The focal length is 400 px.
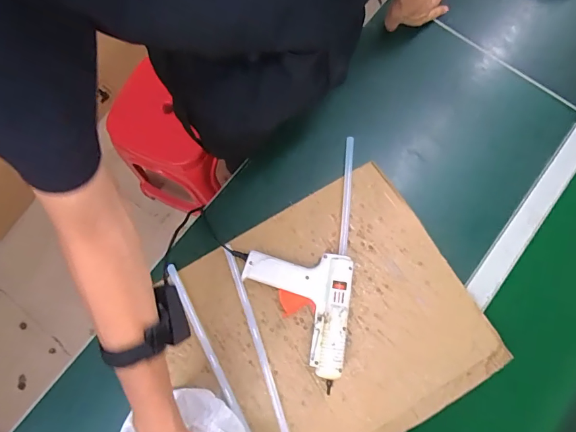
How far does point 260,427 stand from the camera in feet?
1.868

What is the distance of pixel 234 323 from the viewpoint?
0.601 metres

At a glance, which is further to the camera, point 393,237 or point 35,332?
point 35,332

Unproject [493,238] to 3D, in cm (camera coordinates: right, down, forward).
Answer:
(33.1, 3.6, 63.9)

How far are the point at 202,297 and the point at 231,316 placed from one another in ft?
0.181

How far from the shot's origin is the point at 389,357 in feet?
1.940

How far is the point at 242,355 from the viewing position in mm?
594

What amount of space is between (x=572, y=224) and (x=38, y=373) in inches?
62.27

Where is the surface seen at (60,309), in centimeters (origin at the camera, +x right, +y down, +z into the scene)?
(-79.4, 32.4, 141.4)

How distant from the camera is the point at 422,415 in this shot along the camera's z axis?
562 millimetres

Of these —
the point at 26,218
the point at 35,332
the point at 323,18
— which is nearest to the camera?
the point at 323,18

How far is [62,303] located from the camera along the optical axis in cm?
142.4

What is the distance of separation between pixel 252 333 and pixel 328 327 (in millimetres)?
116

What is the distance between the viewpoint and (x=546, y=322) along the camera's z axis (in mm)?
878

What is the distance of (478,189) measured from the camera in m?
0.678

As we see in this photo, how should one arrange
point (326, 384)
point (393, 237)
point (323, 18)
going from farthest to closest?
point (393, 237) → point (326, 384) → point (323, 18)

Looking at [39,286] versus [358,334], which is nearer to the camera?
[358,334]

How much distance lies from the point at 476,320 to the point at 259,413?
0.341 metres

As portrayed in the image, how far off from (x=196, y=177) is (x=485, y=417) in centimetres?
87.9

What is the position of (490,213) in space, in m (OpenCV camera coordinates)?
(0.336, -0.005, 0.657)

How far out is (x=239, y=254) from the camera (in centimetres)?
62.2

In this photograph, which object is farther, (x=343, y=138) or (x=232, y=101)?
(x=343, y=138)

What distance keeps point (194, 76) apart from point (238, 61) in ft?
0.189
